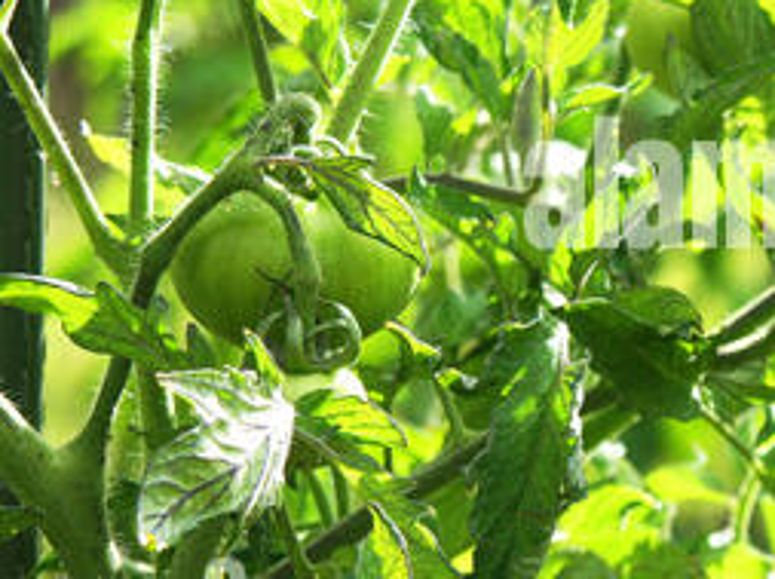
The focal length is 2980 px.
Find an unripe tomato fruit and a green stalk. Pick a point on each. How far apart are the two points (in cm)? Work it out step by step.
Unripe tomato fruit: pixel (264, 258), depth ≈ 65.4 cm
Green stalk: pixel (148, 68), depth ≈ 69.8 cm
Gap in the image plane ≈ 5.5 cm
Depth gap = 69.8 - 65.4 = 4.4 cm
Total distance = √(gap in the image plane² + depth gap²) = √(5.5² + 4.4²) = 7.0 cm
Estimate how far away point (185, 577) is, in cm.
69.9
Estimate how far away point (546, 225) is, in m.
0.734
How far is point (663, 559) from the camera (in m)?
0.829
